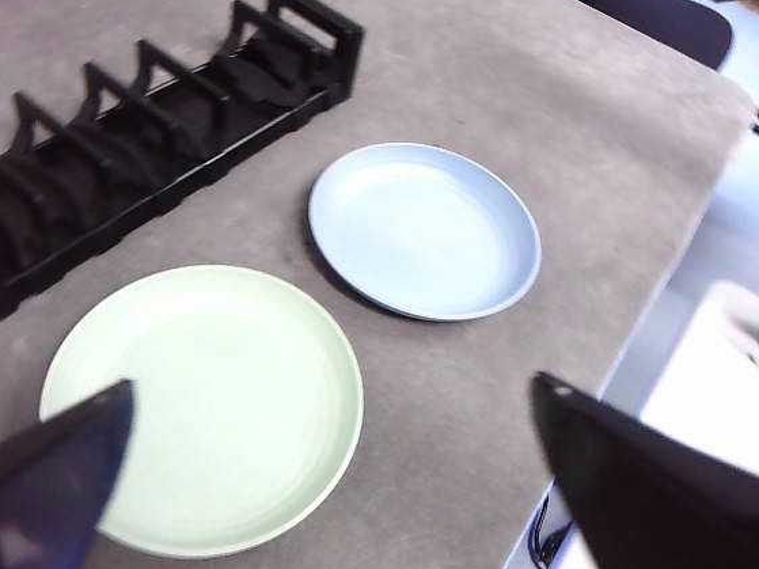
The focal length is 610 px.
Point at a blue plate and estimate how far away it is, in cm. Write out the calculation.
Position in the image: (422, 226)
Opposite edges: (309, 198), (539, 267)
Size in the image = √((539 − 309)² + (267 − 198)²) = 240 px
True size ≈ 20.3 cm
Depth = focal length × true size / size in the image = 610 × 20.3 / 240 = 51.6 cm
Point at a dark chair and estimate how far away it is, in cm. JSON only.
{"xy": [664, 12], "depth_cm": 162.9}
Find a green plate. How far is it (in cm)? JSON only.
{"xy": [207, 404], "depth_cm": 41.3}
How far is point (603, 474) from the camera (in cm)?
10.6
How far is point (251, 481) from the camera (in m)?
0.385
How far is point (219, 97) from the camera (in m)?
0.503
